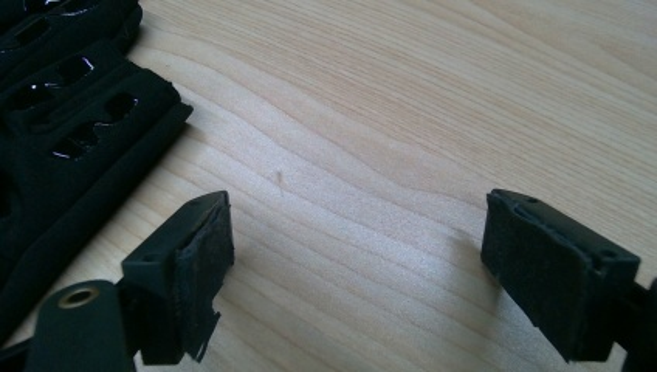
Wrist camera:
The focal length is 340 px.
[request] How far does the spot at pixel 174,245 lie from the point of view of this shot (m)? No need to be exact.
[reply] Approximately 0.06 metres.
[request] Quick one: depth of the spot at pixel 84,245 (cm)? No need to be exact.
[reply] Approximately 10 centimetres.
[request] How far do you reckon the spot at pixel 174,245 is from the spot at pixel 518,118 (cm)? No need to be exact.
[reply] Approximately 13 centimetres.
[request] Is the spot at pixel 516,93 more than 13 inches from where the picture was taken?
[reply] No.
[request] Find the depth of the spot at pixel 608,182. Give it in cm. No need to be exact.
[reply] Approximately 12 centimetres.
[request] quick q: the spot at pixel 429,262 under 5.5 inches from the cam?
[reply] Yes.
